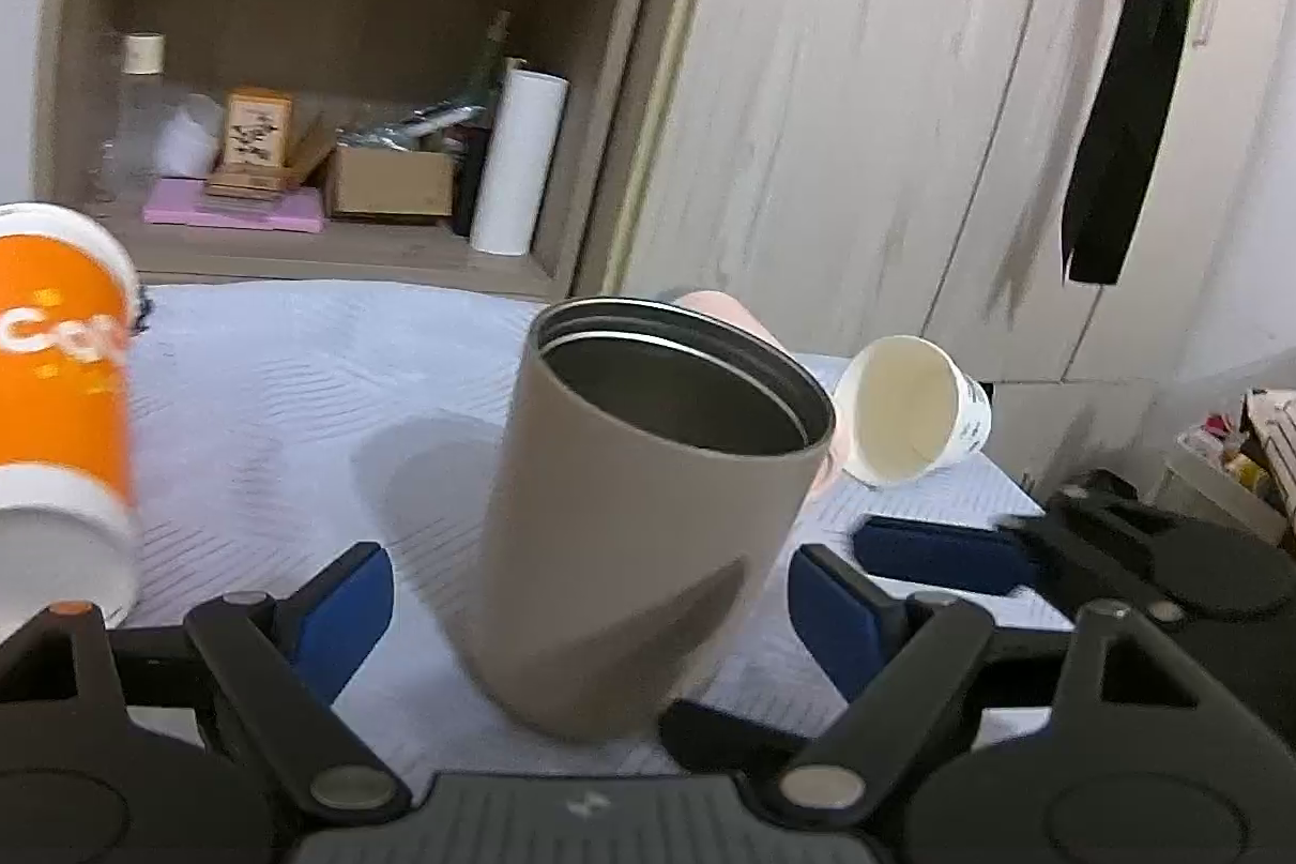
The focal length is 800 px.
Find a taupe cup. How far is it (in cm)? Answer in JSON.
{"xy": [665, 445], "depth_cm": 15.8}
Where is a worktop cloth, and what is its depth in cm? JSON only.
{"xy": [302, 421], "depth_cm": 30.1}
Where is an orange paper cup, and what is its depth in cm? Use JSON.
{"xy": [28, 300], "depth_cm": 19.9}
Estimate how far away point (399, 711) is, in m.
0.199
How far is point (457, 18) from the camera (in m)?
0.846
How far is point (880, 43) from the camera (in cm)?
65.4
